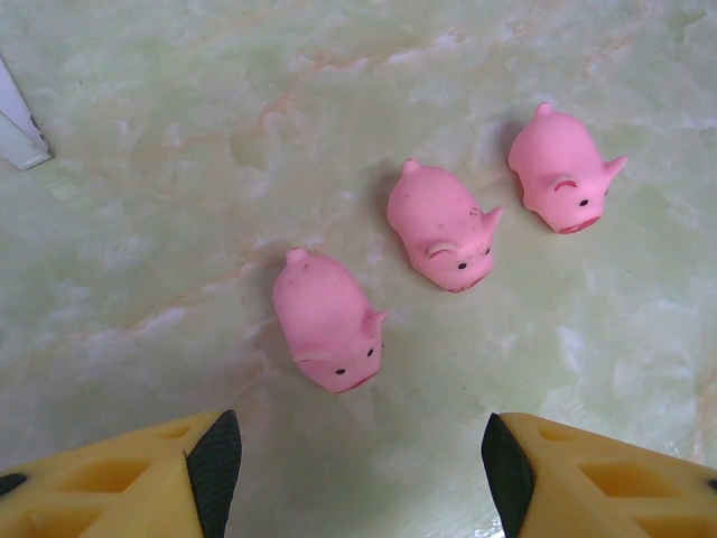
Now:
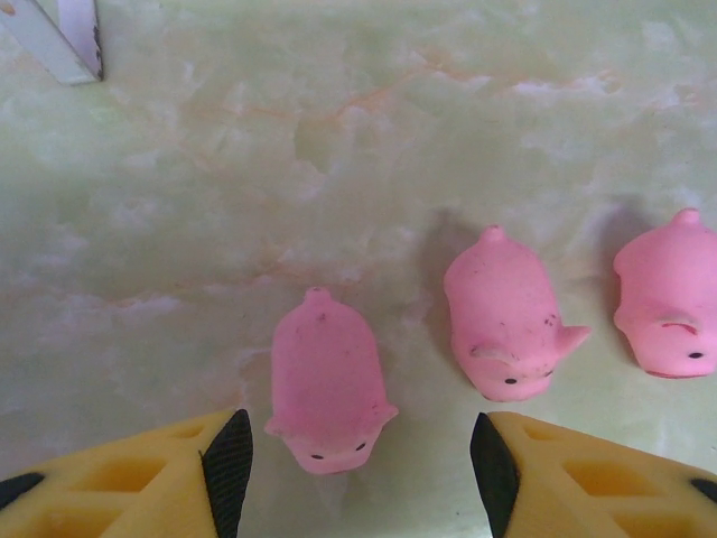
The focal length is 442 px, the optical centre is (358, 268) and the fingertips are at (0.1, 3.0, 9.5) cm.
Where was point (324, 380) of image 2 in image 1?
[324, 310]
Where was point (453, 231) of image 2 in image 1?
[382, 181]
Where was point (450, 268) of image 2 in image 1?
[389, 204]
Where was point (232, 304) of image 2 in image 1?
[229, 294]
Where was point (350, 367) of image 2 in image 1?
[340, 294]
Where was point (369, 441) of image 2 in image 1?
[375, 346]
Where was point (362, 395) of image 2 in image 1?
[357, 312]
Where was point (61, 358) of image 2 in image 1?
[102, 387]
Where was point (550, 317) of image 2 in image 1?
[473, 210]
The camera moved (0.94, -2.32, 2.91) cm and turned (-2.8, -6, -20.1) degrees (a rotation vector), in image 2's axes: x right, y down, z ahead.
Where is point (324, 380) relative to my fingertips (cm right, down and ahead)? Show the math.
Same point in image 1: (324, 310)
Lens distortion: small
Without the rotation = (324, 310) rotated by (2.8, 6, 20.1) degrees = (361, 282)
Shift in y = 282 - 380 = -98 px
Pixels from centre = 282 - 268 = 14 px
Depth = (focal length * move down - pixels from centre * move ahead) / shift = (442 * (-2.32) - 14 * 2.91) / (-98) = (-1025.44 - 40.74) / (-98) = -1066.18 / (-98) = 10.9 cm
Right of the camera = (x - centre x) * depth / focal length = (324 - 358) * 10.9 / 442 = -0.8 cm
Down from the camera = (y - centre y) * depth / focal length = (380 - 268) * 10.9 / 442 = 2.8 cm
Offset = (right, down, depth) - fingertips = (-0.8, 2.8, 10.9) - (0.1, 3.0, 9.5) = (-0.9, -0.2, 1.4) cm
If I closed now, would that point be between the fingertips? maybe
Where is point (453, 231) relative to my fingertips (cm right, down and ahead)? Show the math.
Same point in image 1: (382, 181)
Lens distortion: small
Without the rotation = (382, 181) rotated by (2.8, 6, 20.1) degrees = (462, 179)
Shift in y = 179 - 231 = -52 px
Pixels from centre = 179 - 268 = -89 px
Depth = (focal length * move down - pixels from centre * move ahead) / shift = (442 * (-2.32) - (-89) * 2.91) / (-52) = (-1025.44 - (-258.99)) / (-52) = -766.45 / (-52) = 14.7 cm
Right of the camera = (x - centre x) * depth / focal length = (453 - 358) * 14.7 / 442 = 3.2 cm
Down from the camera = (y - centre y) * depth / focal length = (231 - 268) * 14.7 / 442 = -1.2 cm
Offset = (right, down, depth) - fingertips = (3.2, -1.2, 14.7) - (0.1, 3.0, 9.5) = (3.1, -4.2, 5.2) cm
If I closed now, would that point be between the fingertips? no
